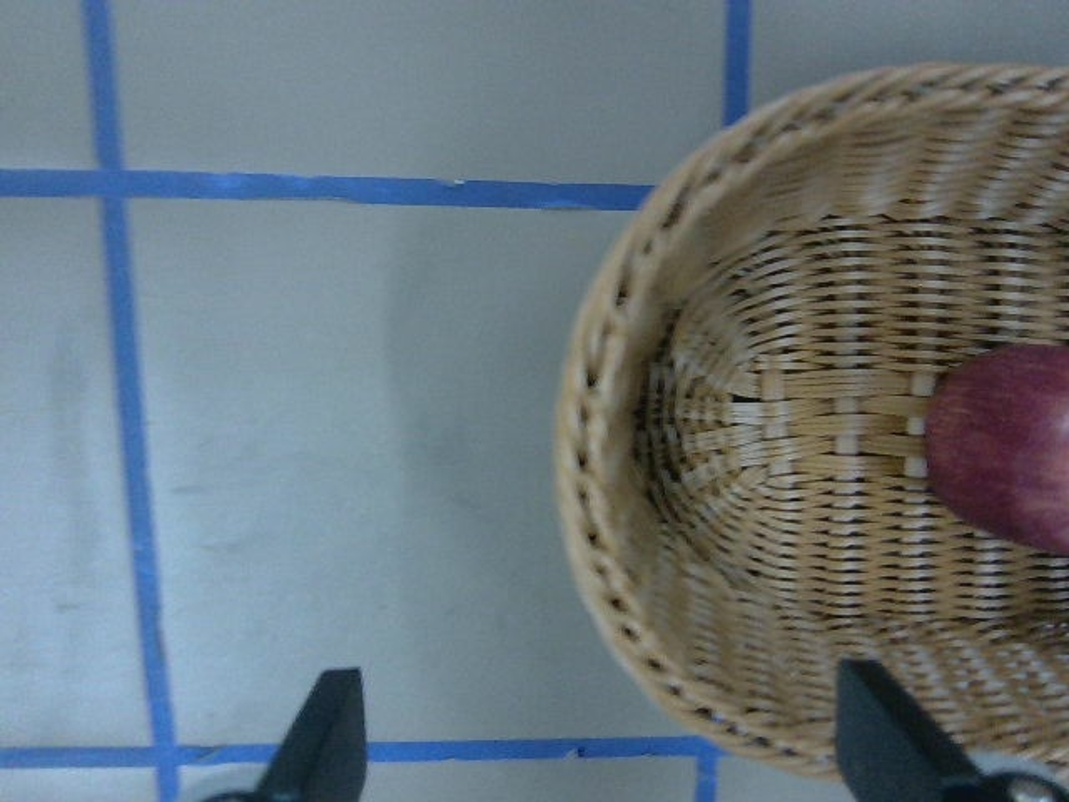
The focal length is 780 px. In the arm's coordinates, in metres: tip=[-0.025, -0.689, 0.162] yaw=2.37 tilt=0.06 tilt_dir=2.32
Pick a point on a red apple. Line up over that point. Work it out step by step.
Red apple: at (996, 426)
Going straight down, the gripper lands at: (544, 497)
Gap right in the image: about 0.150 m
Gap up in the image: about 0.033 m
Image right, in the arm's axes = (cos(yaw), sin(yaw)) = (cos(2.37), sin(2.37)) = (-0.717, 0.697)
Image up, in the arm's axes = (-sin(yaw), cos(yaw)) = (-0.697, -0.717)
Move = gap right * image right + gap up * image up = 0.150 * (-0.717, 0.697) + 0.033 * (-0.697, -0.717) = (-0.131, 0.081) m
Goal = tip + move = (-0.025, -0.689) + (-0.131, 0.081) = (-0.156, -0.608) m
Length of the move = sqrt((-0.131)^2 + 0.081^2) = 0.154 m
Lined up before moving (within 0.02 m)? 0.154 >= 0.02, so no
